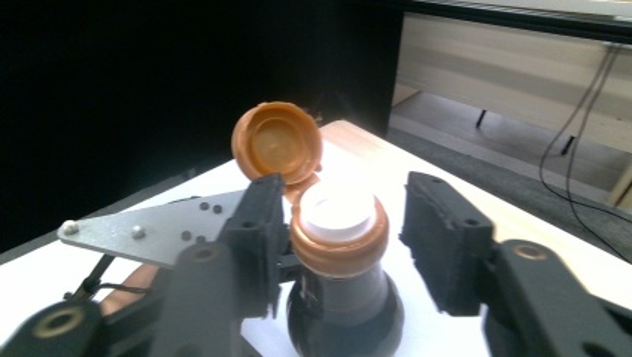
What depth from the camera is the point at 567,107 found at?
3.892 ft

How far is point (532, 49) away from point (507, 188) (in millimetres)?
571

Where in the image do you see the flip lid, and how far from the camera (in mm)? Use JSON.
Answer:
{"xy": [276, 142], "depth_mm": 145}

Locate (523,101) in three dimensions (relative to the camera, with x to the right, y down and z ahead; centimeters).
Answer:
(82.9, -30.4, 127.9)

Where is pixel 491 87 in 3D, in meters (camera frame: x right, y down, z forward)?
(0.730, -0.380, 1.338)

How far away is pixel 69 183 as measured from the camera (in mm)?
819

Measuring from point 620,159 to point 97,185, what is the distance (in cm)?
206.3

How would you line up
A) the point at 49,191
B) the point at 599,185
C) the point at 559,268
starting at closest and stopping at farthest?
the point at 559,268, the point at 49,191, the point at 599,185

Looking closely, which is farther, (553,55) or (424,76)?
(424,76)

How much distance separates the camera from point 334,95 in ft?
4.310

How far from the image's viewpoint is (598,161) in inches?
57.84

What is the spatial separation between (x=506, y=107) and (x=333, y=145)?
3.553 ft

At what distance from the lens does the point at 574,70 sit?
1.113 metres

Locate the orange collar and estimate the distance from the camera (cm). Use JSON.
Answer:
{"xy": [340, 258], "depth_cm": 12.0}

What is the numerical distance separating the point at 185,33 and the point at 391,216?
2.366ft

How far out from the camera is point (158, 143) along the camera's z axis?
916 mm

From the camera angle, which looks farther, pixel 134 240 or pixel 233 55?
pixel 233 55

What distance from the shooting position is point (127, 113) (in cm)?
82.4

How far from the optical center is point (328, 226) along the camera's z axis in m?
0.119
